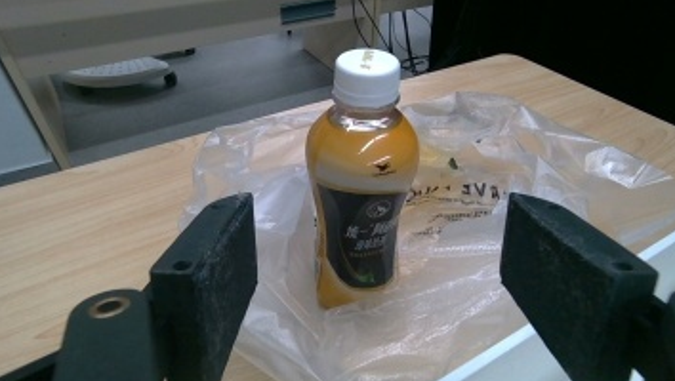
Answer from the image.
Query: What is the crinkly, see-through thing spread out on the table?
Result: A clear plastic bag.
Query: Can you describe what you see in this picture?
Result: A bottle of orange-brown drink with a white cap and a dark label stands on a clear plastic bag on a wooden table, between two black gripper fingers.
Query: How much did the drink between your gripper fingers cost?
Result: I can't tell the price of the drink from the photo.
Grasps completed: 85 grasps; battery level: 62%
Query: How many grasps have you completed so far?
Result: I have completed 85 grasps so far.
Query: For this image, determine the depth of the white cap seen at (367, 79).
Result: About 17.9 centimeters.
